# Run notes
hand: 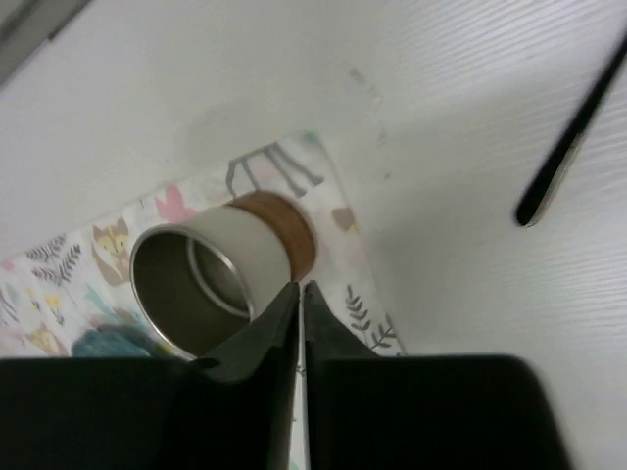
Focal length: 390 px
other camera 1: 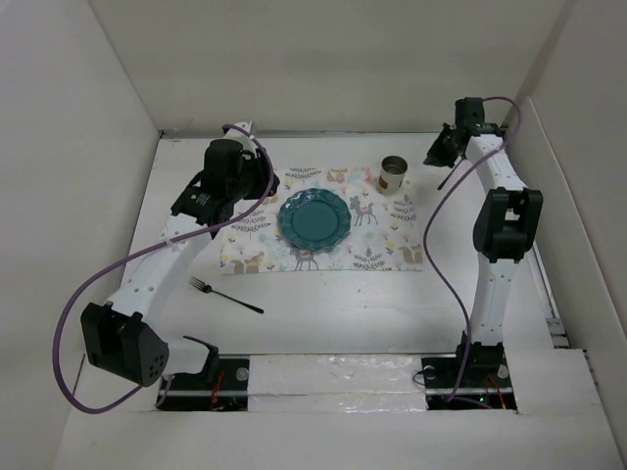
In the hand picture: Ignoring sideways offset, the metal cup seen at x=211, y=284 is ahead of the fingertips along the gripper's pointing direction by 4.4 cm.
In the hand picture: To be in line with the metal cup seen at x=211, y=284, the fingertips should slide 5.6 cm to the left.
